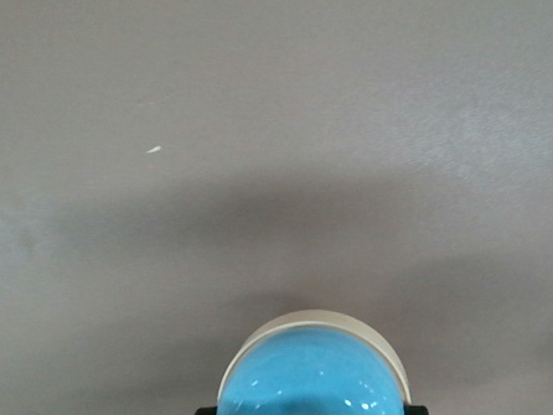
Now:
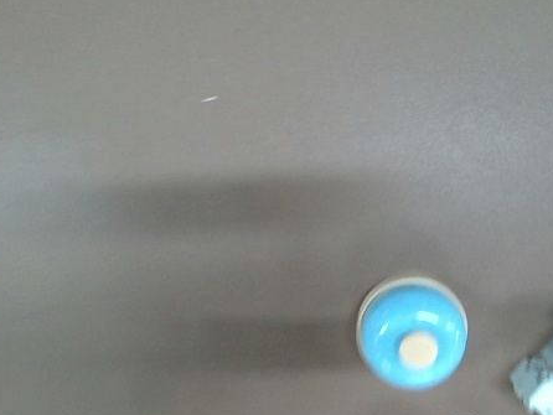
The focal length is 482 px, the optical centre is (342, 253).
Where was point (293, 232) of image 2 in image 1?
[278, 291]
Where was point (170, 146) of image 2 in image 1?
[120, 211]
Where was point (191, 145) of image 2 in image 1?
[144, 206]
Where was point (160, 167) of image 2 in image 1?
[113, 237]
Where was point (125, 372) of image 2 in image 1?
out of view
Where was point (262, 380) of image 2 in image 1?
out of view
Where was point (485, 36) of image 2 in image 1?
[477, 21]
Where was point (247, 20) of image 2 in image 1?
[186, 49]
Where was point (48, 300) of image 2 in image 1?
[12, 405]
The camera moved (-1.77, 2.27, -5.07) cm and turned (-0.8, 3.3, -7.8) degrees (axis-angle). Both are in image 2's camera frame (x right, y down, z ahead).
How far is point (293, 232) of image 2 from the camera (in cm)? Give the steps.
In image 1: (278, 291)
Lens distortion: small
With the camera's turn undone = (278, 291) rotated by (0.8, -3.3, 7.8) degrees = (245, 274)
Shift in x = 245 − 293 = -48 px
Pixels from centre = 245 − 342 = -97 px
Depth = (focal length × move right − pixels from centre × move ahead) / shift = (482 × (-1.77) − (-97) × (-5.07)) / (-48) = (-853.14 − 491.79) / (-48) = -1344.93 / (-48) = 28.0 cm
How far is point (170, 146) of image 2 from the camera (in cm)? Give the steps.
In image 1: (120, 211)
Lens distortion: small
With the camera's turn undone = (120, 211) rotated by (0.8, -3.3, 7.8) degrees = (94, 170)
Shift in x = 94 − 170 = -76 px
Pixels from centre = 94 − 342 = -248 px
Depth = (focal length × move right − pixels from centre × move ahead) / shift = (482 × (-1.77) − (-248) × (-5.07)) / (-76) = (-853.14 − 1257.36) / (-76) = -2110.5 / (-76) = 27.8 cm
